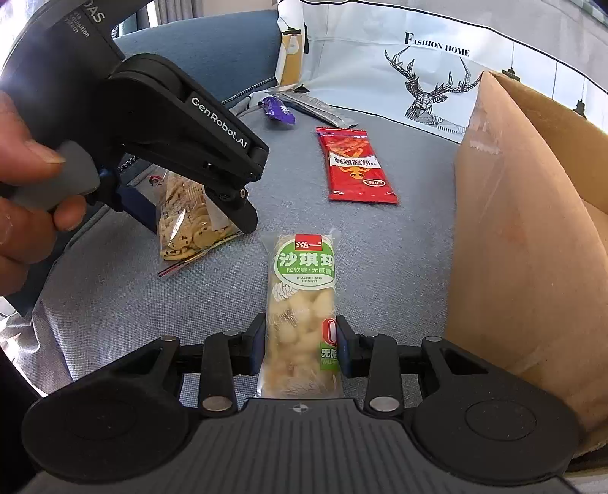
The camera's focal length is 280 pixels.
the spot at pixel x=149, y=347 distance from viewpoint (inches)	3.2
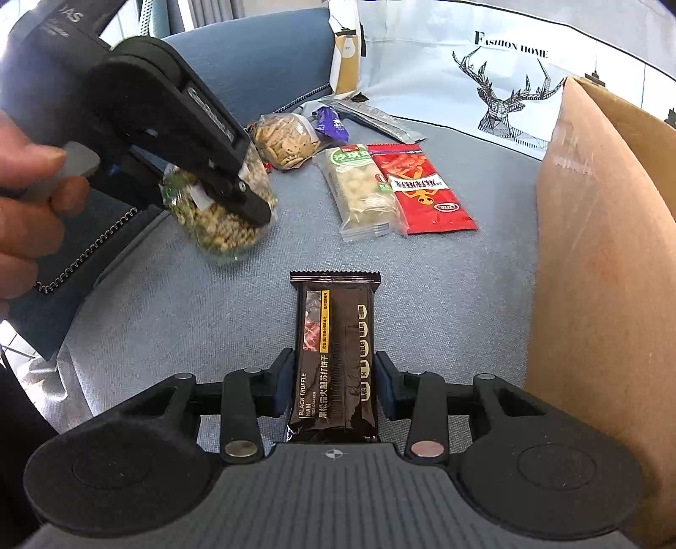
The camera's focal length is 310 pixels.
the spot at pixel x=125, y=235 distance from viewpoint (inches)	9.4
